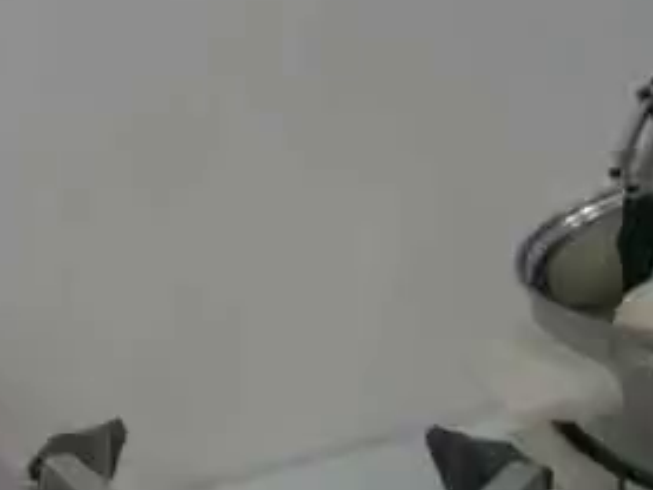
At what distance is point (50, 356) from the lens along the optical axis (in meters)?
0.688

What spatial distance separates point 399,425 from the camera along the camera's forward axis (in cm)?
73.1

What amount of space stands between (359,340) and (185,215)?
193 millimetres

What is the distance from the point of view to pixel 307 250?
0.684m

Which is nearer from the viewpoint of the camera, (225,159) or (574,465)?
(574,465)

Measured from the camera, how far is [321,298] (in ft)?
2.284

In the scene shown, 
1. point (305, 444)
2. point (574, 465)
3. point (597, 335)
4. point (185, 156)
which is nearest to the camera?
point (597, 335)

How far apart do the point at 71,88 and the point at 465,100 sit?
32.9 centimetres

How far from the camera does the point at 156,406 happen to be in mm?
709

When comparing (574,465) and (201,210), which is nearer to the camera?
(574,465)

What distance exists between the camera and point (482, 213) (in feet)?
2.252

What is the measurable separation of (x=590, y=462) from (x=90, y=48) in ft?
1.589

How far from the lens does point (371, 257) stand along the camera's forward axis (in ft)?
2.264

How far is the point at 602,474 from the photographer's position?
14.47 inches

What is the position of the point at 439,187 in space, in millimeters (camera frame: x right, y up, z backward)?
(94, 50, -678)

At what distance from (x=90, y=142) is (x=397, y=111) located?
0.260m

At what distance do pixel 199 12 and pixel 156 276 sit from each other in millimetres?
229

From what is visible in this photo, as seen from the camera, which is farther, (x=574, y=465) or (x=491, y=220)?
(x=491, y=220)

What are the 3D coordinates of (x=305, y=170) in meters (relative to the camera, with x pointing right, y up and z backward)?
(-0.020, 0.064, -0.666)

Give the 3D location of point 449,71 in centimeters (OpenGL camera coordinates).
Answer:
(9.8, 14.2, -65.3)

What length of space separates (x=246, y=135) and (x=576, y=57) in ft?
0.905

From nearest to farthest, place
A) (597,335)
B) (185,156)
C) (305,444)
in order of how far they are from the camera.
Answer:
(597,335), (185,156), (305,444)

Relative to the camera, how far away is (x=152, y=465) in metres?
0.723
